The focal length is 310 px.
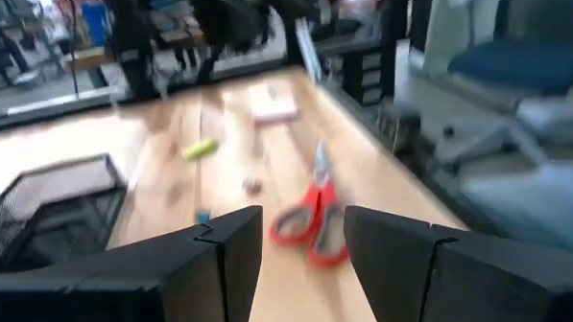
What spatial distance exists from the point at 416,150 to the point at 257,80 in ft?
1.494

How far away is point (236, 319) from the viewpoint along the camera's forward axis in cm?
7.5

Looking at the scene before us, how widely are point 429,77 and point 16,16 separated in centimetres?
537.4

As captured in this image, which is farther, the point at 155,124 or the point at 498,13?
the point at 498,13

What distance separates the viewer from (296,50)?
2.284 ft

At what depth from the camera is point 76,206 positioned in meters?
0.371

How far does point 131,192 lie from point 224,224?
1.161ft

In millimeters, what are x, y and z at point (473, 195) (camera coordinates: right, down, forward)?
(173, 33, 289)

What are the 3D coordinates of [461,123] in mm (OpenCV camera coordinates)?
(1029, -223, 1849)

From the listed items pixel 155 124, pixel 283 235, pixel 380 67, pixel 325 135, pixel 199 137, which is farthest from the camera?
pixel 380 67

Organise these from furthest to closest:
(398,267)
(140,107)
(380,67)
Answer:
(380,67) > (140,107) > (398,267)

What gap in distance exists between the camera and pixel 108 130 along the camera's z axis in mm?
572

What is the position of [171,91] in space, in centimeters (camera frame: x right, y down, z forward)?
(-26.1, -15.7, 70.0)

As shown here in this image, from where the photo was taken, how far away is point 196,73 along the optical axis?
700mm

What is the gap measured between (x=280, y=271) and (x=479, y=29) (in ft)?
6.140

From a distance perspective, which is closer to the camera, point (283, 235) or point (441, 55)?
point (283, 235)

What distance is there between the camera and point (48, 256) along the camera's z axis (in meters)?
0.299

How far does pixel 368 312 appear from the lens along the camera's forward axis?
0.212m

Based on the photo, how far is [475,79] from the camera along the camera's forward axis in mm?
1445

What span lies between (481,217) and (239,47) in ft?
0.826

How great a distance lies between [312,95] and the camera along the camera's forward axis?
56.8cm

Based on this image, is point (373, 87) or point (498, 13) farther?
point (498, 13)

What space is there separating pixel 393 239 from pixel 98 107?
30.44 inches
